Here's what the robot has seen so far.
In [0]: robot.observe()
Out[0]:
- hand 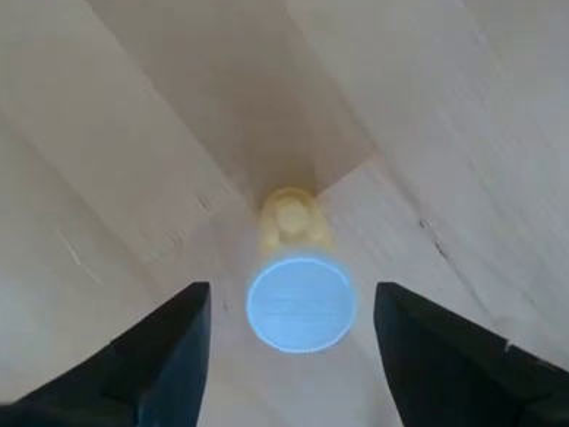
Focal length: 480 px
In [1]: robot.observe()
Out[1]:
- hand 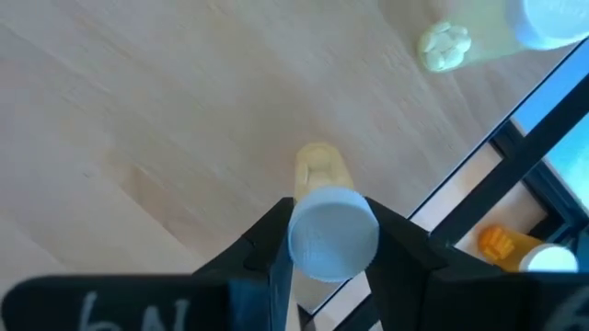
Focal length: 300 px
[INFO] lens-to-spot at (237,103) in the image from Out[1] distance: 5 in
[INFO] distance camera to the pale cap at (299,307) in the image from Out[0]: 4 in
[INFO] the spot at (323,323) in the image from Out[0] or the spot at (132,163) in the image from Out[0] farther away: the spot at (132,163) in the image from Out[0]
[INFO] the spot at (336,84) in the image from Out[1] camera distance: 5 in
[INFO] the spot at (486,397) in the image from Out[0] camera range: 3 in
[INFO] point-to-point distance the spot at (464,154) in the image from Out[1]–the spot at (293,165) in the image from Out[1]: 3 in
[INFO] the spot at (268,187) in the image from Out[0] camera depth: 6 in
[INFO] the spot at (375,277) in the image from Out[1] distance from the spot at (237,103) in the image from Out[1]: 3 in
